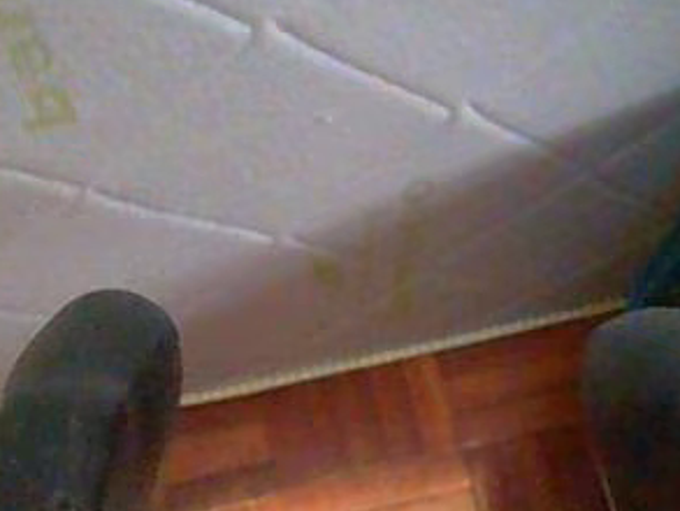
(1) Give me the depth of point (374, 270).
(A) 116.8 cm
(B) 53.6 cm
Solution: (B) 53.6 cm
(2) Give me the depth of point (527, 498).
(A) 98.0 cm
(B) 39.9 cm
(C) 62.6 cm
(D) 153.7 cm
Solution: (C) 62.6 cm
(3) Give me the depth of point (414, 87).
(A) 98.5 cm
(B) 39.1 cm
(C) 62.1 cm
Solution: (B) 39.1 cm
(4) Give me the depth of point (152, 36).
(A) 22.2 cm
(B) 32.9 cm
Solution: (B) 32.9 cm
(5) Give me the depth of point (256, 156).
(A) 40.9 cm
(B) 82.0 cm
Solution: (A) 40.9 cm
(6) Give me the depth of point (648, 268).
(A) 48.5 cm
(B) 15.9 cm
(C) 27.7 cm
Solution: (A) 48.5 cm
